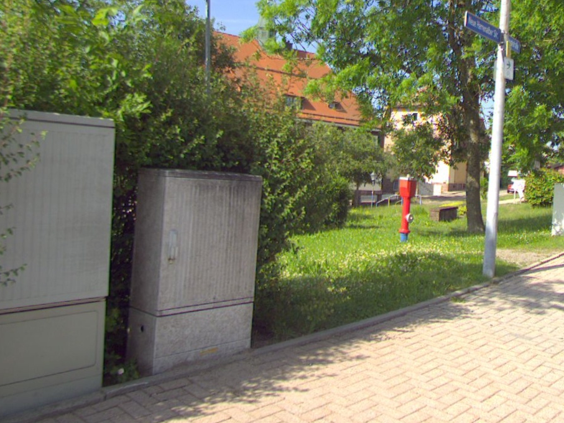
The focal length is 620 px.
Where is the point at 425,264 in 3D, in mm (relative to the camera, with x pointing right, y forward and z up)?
(1917, 8094, -674)

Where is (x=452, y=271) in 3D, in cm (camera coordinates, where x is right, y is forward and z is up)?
(220, 779, -74)

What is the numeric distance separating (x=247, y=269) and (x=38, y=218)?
4963mm

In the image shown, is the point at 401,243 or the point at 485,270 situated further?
the point at 401,243

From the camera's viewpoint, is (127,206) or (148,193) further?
(127,206)

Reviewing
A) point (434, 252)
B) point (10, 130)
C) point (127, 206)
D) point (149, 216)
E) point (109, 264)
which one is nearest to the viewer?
point (10, 130)

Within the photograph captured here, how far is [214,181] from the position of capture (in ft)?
13.3

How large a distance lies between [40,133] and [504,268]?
6.30 metres

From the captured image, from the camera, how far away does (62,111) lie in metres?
3.66

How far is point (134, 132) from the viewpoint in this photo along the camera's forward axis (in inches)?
161

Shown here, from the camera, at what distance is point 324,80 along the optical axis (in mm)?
12872

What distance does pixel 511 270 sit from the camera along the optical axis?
7.91 metres

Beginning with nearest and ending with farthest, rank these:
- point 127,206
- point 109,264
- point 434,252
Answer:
point 127,206 → point 109,264 → point 434,252

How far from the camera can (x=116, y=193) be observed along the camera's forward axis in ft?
12.8

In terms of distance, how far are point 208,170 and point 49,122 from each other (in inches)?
52.1

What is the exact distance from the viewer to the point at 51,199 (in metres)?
3.37

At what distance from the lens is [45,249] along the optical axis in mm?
3386

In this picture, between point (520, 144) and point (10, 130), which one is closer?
point (10, 130)

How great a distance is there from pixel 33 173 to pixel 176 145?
109cm

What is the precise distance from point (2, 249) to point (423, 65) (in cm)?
1058

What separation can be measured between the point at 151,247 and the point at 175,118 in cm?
87

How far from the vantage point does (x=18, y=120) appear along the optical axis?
321 centimetres

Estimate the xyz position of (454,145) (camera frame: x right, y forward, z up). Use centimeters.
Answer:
(538, 1873, 199)
